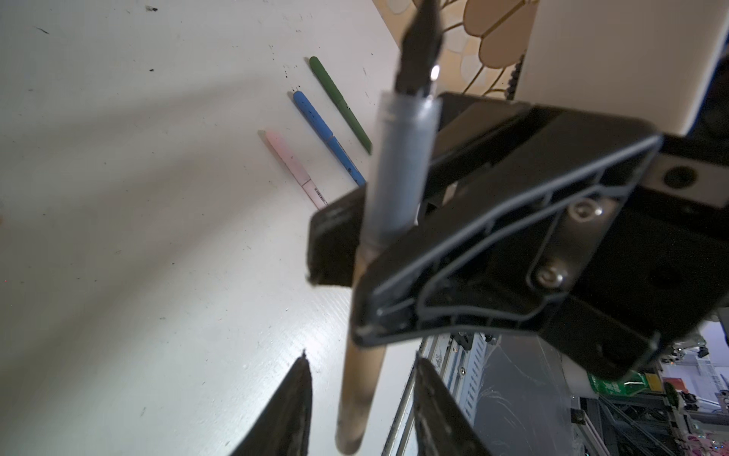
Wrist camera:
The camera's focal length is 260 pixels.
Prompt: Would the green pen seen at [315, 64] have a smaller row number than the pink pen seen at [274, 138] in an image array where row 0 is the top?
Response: Yes.

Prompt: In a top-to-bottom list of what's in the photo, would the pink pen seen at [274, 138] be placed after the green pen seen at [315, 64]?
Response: Yes.

